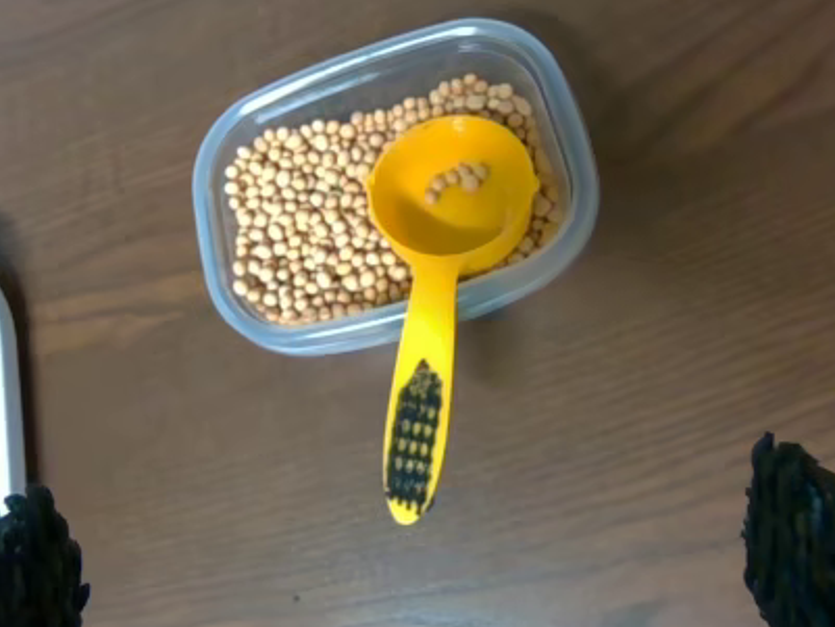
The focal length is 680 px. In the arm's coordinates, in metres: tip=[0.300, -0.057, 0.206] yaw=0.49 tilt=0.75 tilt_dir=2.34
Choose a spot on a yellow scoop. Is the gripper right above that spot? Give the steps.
Yellow scoop: at (454, 234)
Going straight down, the gripper lands at: (506, 508)
Gap right in the image ≈ -0.012 m
Gap up in the image ≈ 0.107 m
Image right, in the arm's axes = (cos(yaw), sin(yaw)) = (cos(0.49), sin(0.49)) = (0.882, 0.471)
Image up, in the arm's axes = (-sin(yaw), cos(yaw)) = (-0.471, 0.882)
Move = gap right × image right + gap up × image up = -0.012 × (0.882, 0.471) + 0.107 × (-0.471, 0.882) = (-0.061, 0.089) m
Target = tip + move = (0.300, -0.057) + (-0.061, 0.089) = (0.239, 0.032) m
Distance to move = √((-0.061)² + 0.089²) = 0.108 m
Lined up (within 0.02 m)? 0.108 ≥ 0.02, so no
